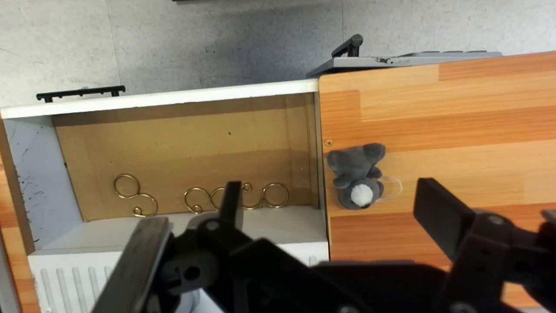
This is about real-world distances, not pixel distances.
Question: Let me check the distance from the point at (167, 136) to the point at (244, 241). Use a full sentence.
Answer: The distance of the point at (167, 136) from the point at (244, 241) is about 34.6 cm.

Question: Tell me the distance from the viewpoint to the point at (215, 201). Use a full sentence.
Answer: The camera is separated from the point at (215, 201) by 43.7 cm.

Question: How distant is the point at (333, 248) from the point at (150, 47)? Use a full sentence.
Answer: The straight-line distance between the point at (150, 47) and the point at (333, 248) is 79.0 cm.

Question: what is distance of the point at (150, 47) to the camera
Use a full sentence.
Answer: Seen from the camera, the point at (150, 47) lies at a depth of 87.5 cm.

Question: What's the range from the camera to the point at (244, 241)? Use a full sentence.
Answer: The point at (244, 241) has a depth from the camera of 9.8 cm.

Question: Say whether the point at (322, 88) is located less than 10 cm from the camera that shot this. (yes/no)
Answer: no

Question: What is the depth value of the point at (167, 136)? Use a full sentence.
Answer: The distance from the camera to the point at (167, 136) is 41.3 cm.

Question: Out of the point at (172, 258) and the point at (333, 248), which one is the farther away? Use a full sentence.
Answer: Of the point at (172, 258) and the point at (333, 248), the more remote from the camera is the point at (333, 248).

